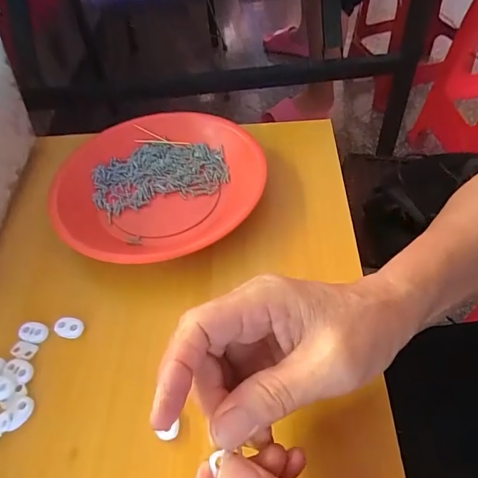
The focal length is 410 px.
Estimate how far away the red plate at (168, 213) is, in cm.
38.4
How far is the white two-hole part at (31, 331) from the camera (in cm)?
30.5
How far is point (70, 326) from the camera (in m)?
0.304
